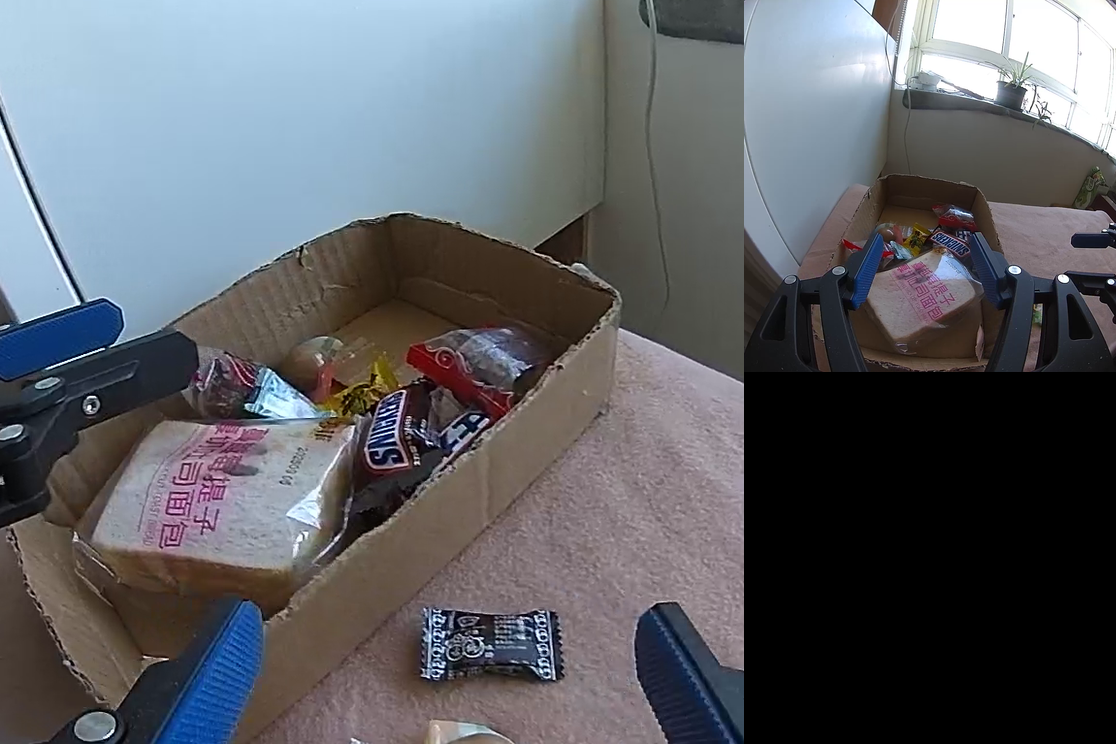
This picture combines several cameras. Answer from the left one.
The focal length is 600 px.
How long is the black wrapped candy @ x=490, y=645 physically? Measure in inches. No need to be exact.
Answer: 2 in
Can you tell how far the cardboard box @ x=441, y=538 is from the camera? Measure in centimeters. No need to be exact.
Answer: 22 cm
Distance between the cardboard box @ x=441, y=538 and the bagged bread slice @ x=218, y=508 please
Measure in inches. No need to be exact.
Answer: 3 in
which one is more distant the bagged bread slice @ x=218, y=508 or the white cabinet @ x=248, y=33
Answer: The white cabinet
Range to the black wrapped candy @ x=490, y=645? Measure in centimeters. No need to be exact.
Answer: 20 cm
